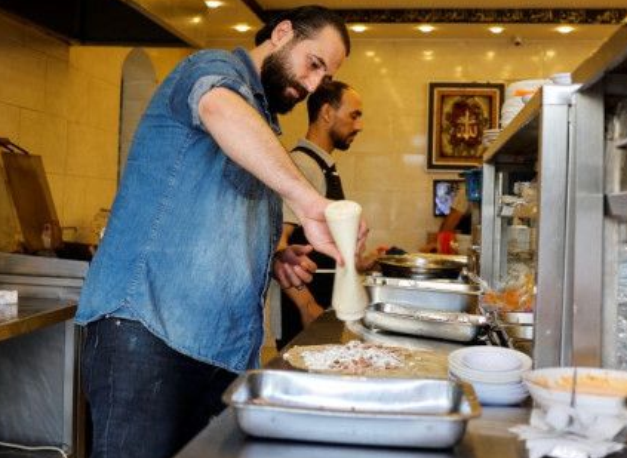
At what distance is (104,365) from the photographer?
6.69 ft

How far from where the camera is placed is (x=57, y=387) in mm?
3740

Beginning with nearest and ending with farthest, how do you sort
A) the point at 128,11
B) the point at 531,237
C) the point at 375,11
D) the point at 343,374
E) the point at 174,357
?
the point at 343,374 → the point at 174,357 → the point at 531,237 → the point at 128,11 → the point at 375,11

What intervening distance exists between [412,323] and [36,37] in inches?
127

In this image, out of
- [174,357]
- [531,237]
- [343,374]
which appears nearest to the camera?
[343,374]

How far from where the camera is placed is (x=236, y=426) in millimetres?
1525

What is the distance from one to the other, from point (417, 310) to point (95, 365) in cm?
102

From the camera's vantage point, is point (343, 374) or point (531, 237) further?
point (531, 237)

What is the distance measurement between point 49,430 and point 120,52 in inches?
129

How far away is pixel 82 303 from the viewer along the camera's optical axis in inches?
82.0

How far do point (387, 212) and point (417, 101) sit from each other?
1126mm

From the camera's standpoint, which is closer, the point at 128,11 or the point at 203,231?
the point at 203,231

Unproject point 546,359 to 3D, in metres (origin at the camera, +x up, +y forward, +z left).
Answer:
(-0.27, 1.78, -0.47)

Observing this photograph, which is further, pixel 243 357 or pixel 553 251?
pixel 243 357

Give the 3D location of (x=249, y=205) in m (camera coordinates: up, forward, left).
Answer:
(0.06, 2.18, 0.16)

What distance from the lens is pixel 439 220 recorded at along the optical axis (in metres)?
8.49

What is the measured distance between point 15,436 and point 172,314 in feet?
6.77

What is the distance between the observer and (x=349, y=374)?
1.70 m

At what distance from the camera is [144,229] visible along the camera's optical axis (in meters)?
2.06

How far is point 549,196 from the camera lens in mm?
1730

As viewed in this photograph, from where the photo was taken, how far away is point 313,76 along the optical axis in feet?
7.82

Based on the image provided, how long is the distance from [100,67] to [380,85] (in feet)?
11.3

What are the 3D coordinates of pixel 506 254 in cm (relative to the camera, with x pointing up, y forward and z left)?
(-10, 364, -80)
